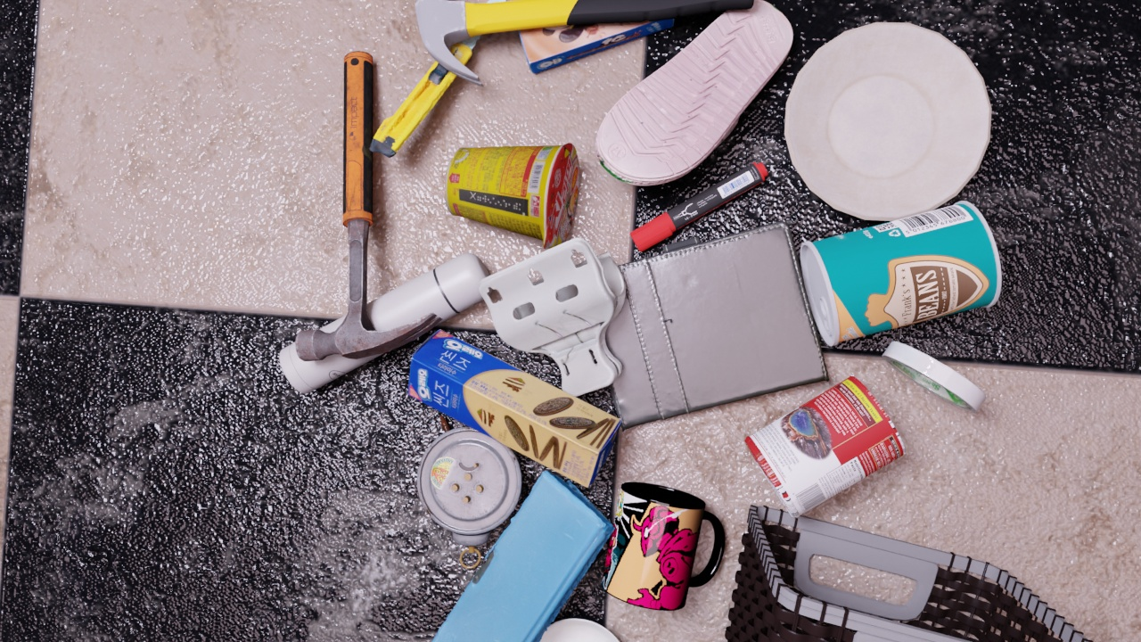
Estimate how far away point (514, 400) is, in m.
0.760
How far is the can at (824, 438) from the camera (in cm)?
76.2
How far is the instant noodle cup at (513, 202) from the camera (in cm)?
79.9
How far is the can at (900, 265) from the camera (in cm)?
75.0
